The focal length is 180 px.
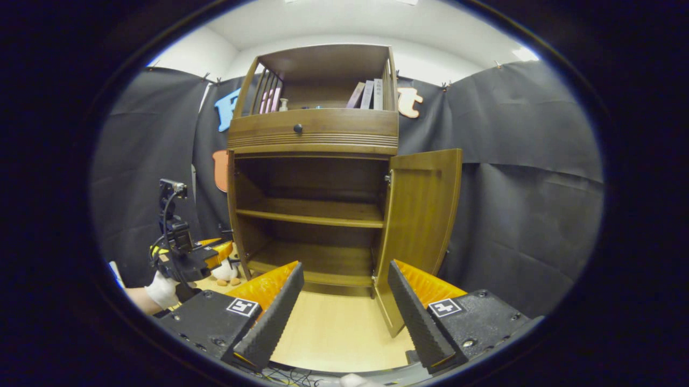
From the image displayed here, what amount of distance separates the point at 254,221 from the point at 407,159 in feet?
2.147

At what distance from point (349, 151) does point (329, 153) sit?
5.6 cm

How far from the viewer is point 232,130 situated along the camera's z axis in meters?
0.444

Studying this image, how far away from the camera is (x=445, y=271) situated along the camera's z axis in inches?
37.89

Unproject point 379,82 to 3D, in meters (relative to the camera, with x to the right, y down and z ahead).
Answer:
(0.150, -0.588, 0.598)

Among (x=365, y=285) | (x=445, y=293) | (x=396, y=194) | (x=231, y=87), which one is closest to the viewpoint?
(x=445, y=293)

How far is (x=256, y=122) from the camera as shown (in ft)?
1.455

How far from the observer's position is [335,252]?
788 millimetres

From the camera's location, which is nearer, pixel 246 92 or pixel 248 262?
pixel 246 92

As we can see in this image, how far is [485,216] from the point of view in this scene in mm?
674

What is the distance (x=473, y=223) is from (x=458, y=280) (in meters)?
0.420

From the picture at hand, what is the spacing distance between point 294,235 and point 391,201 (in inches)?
24.19

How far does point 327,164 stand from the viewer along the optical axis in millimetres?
815

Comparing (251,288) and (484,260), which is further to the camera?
(484,260)

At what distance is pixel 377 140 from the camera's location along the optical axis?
1.442ft

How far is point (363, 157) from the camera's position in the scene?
0.460 metres

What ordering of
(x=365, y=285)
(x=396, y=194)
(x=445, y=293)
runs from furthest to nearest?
(x=365, y=285), (x=396, y=194), (x=445, y=293)

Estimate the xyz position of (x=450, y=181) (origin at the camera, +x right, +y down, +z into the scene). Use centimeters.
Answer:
(14.0, -2.4, 19.9)

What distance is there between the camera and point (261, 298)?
0.084 meters

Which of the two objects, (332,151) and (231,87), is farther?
(231,87)

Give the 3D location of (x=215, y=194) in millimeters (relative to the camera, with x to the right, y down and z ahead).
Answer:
(-835, -21, 873)

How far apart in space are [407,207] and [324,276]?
0.450 metres

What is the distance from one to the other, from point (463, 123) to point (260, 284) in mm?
1251
